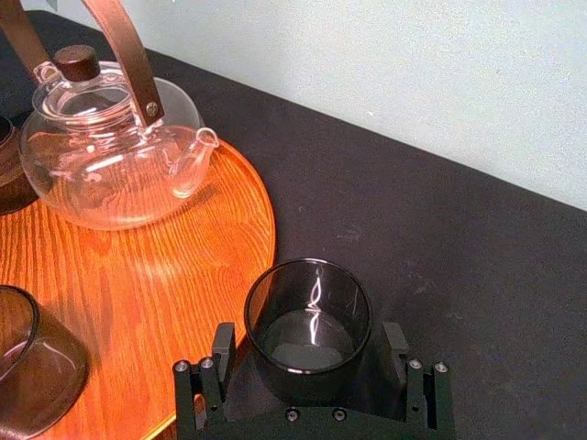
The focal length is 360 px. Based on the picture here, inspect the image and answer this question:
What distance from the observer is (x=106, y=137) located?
248 millimetres

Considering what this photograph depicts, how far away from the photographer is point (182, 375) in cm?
14.8

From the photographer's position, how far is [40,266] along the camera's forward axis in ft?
0.899

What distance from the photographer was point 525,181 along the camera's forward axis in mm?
323

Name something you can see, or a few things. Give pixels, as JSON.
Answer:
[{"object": "glass", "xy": [309, 324]}]

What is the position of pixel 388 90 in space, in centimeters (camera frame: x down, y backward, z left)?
(-13.1, -34.7, -8.9)

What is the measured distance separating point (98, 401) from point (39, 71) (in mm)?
245

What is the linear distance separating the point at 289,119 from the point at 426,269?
228 mm

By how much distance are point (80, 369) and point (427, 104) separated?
34.1 cm

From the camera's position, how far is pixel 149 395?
8.24 inches

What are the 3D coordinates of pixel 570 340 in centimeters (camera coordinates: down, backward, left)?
(7.3, -22.8, -17.5)

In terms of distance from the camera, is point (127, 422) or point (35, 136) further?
point (35, 136)

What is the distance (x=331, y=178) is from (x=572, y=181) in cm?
20.1

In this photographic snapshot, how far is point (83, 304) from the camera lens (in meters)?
0.251

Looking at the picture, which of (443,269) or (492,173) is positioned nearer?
(443,269)

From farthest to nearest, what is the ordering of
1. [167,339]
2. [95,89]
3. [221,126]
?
[221,126]
[95,89]
[167,339]

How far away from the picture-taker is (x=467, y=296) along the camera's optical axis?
25.0 cm

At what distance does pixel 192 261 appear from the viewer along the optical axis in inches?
10.74
